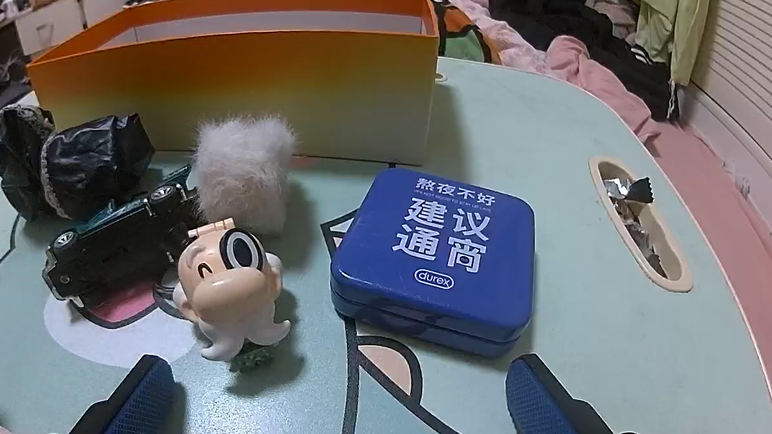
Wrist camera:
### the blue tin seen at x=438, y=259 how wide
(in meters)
0.066m.

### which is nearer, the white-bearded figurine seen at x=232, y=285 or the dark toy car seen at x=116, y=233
The white-bearded figurine.

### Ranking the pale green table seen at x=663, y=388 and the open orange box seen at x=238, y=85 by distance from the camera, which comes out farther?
The open orange box.

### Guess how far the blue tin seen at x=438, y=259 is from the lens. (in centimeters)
12.4cm.

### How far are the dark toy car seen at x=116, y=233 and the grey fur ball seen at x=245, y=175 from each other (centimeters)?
5.6cm.

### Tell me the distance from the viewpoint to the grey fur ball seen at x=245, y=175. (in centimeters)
13.1cm.

